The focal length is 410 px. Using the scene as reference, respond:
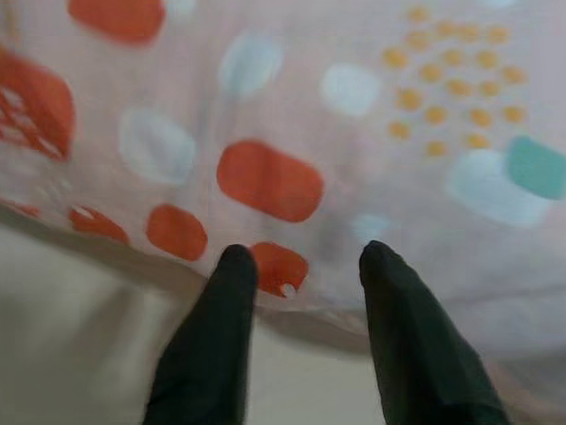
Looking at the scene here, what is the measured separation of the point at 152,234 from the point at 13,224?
0.103 metres

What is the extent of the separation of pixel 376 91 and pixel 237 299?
9.0 centimetres

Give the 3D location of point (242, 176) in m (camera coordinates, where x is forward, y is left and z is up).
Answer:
(0.143, 0.014, 0.013)

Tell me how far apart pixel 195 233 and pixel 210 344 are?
0.297ft

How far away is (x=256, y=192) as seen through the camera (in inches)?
5.68

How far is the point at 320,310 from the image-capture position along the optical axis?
158mm

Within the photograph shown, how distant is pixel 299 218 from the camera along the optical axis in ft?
0.476

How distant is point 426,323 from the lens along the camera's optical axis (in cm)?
7.2

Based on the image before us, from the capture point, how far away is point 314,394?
0.215 m

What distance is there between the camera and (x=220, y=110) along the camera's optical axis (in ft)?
0.449

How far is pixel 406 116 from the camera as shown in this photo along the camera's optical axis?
13.7 cm

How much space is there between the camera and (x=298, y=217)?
14.5cm

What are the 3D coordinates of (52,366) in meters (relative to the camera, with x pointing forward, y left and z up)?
(0.193, 0.110, -0.073)

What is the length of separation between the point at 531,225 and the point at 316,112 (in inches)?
3.24
